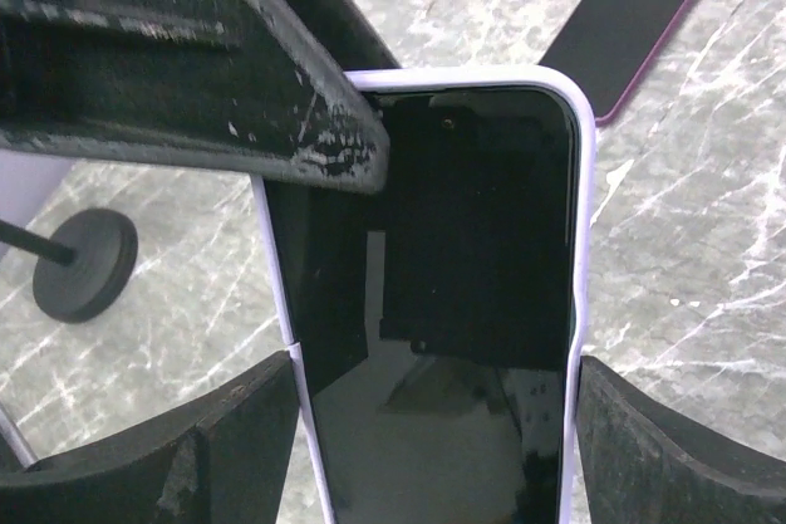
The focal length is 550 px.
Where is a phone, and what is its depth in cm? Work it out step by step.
Pixel: (427, 270)
Opposite edges: (279, 314), (584, 321)
Size in the image = √((584 - 279)² + (321 - 314)²) = 305 px
Physical size ≈ 7.4 cm
Depth = focal length · physical size / size in the image = 550 · 7.4 / 305 = 13.3 cm
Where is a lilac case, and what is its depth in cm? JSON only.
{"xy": [394, 81], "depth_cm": 11.0}
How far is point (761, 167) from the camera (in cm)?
32.0
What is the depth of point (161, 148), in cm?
10.5
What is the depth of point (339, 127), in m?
0.105
